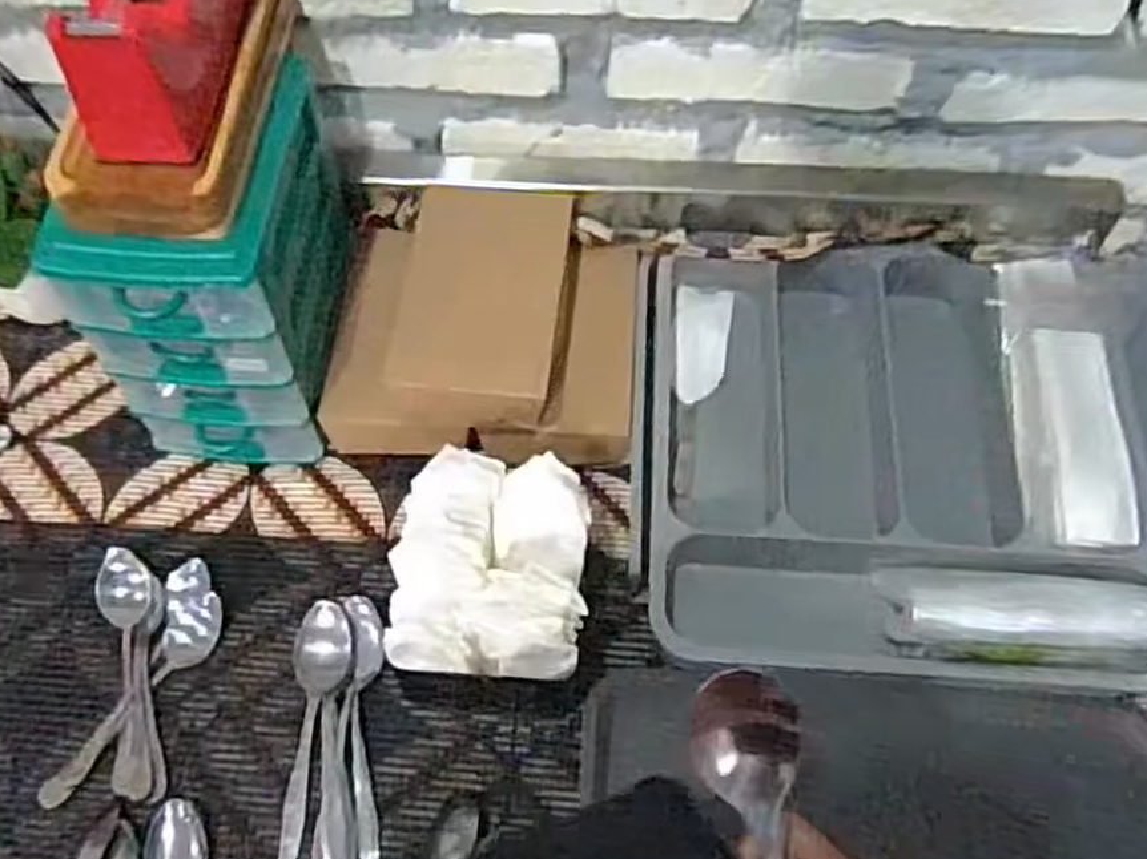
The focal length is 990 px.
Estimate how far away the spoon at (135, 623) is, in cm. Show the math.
Edge pixels: (129, 549), (134, 803)
Physical size parallel to the image plane: about 16.7 cm
Size in pixels = sqrt((134 - 129)^2 + (803 - 549)^2) = 254 px
Distance = focal length * physical size / size in pixels = 990 * 16.7 / 254 = 65.1 cm
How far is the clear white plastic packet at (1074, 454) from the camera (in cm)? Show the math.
Edge pixels: (1057, 328), (1085, 549)
Physical size parallel to the image plane: about 14.4 cm
Size in pixels = sqrt((1085 - 1057)^2 + (549 - 328)^2) = 223 px
Distance = focal length * physical size / size in pixels = 990 * 14.4 / 223 = 63.9 cm
